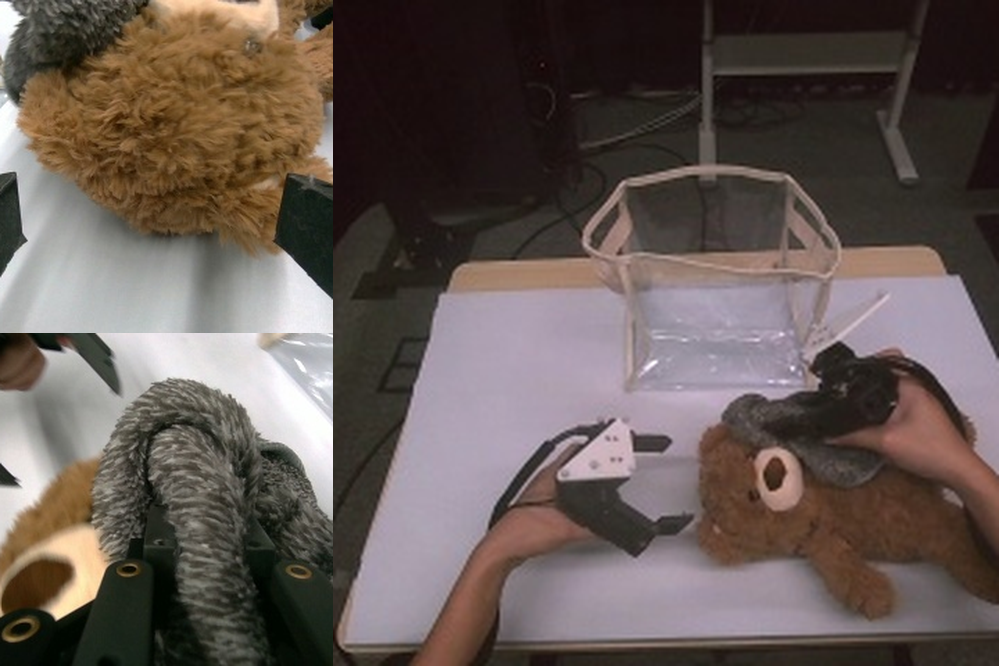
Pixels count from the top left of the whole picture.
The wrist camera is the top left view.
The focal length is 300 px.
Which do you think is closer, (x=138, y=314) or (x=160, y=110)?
(x=160, y=110)

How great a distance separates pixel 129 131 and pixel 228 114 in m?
0.039

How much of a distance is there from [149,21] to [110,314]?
0.457ft

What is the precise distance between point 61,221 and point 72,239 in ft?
0.051

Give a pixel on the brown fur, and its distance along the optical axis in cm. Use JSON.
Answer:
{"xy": [175, 131], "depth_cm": 12.2}

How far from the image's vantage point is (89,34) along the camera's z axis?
126 mm

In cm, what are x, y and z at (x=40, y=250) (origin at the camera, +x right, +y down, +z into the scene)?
(-7.3, 4.9, 16.6)

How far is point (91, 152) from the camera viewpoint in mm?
132

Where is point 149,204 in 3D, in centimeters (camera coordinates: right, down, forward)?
(-0.8, 1.7, 13.7)

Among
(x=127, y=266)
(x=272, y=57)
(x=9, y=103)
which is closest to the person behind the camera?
(x=272, y=57)

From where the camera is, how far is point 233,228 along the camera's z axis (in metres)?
0.125

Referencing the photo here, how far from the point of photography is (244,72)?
0.111 meters

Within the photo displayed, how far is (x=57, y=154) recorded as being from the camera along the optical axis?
13.3 centimetres

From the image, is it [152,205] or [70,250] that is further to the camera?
[70,250]

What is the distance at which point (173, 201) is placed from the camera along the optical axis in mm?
135

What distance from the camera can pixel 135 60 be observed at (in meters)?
0.128

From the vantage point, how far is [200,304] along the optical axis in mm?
152

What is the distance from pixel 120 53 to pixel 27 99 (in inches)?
2.01
